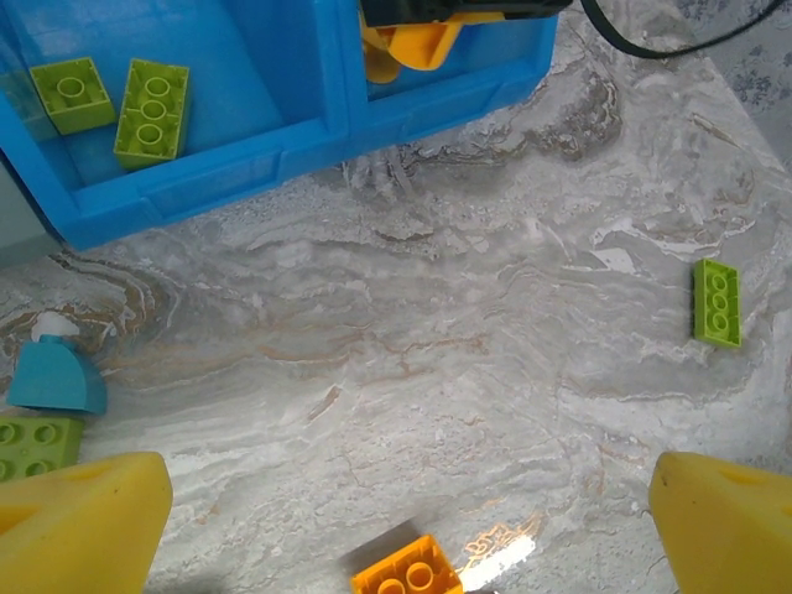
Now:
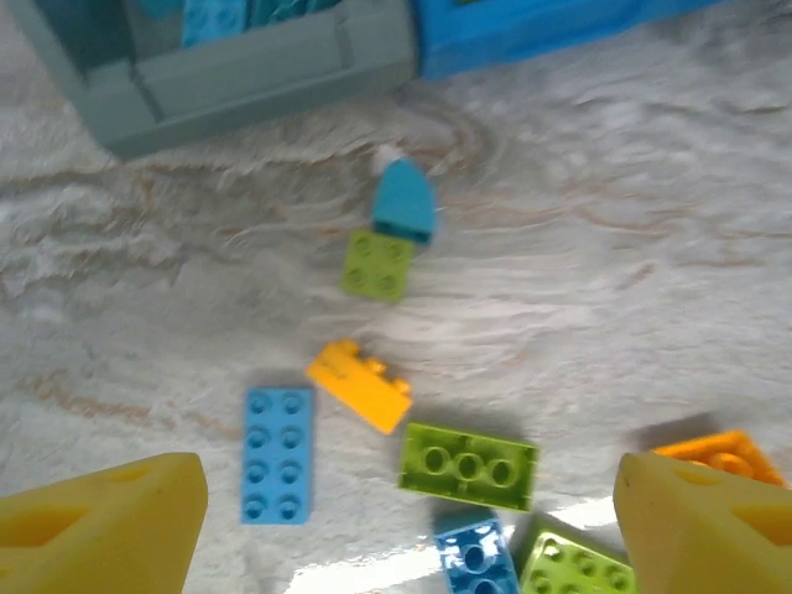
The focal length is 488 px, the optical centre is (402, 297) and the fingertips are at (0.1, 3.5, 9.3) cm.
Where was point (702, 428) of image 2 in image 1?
[403, 538]
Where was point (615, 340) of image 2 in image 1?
[311, 470]
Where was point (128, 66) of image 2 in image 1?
out of view
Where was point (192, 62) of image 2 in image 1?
out of view
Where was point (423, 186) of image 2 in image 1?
[72, 361]
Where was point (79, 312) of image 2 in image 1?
out of view
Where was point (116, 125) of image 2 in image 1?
out of view
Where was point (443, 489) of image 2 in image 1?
out of view
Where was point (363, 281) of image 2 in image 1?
[7, 473]
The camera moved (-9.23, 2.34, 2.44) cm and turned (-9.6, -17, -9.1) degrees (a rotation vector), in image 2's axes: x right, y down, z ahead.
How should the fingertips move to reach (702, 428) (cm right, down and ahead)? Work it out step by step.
Same point in image 1: (403, 538)
Lens distortion: small
Corrected for the turn = (403, 538) rotated by (9.6, 17, 9.1) degrees = (515, 458)
Shift in x = 515 - 702 = -187 px
Pixels from centre = 515 - 402 = 113 px
Depth = (focal length * move right - pixels from centre * move ahead) / shift = (488 * (-9.23) - 113 * 2.44) / (-187) = (-4504.24 - 275.72) / (-187) = -4779.96 / (-187) = 25.6 cm
Right of the camera: about 16.0 cm
Down from the camera: about 7.0 cm
Offset = (right, down, depth) - fingertips = (16.0, 7.0, 25.6) - (0.1, 3.5, 9.3) = (15.9, 3.5, 16.3) cm
Between the fingers? no
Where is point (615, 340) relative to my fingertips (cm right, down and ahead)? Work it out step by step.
Same point in image 1: (311, 470)
Lens distortion: small
Corrected for the turn = (311, 470) rotated by (9.6, 17, 9.1) degrees = (439, 376)
Shift in x = 439 - 615 = -176 px
Pixels from centre = 439 - 402 = 37 px
Depth = (focal length * move right - pixels from centre * move ahead) / shift = (488 * (-9.23) - 37 * 2.44) / (-176) = (-4504.24 - 90.28) / (-176) = -4594.52 / (-176) = 26.1 cm
Right of the camera = (x - centre x) * depth / focal length = (615 - 402) * 26.1 / 488 = 11.4 cm
Down from the camera = (y - centre y) * depth / focal length = (340 - 297) * 26.1 / 488 = 2.3 cm
Offset = (right, down, depth) - fingertips = (11.4, 2.3, 26.1) - (0.1, 3.5, 9.3) = (11.3, -1.2, 16.8) cm
Between the fingers? no
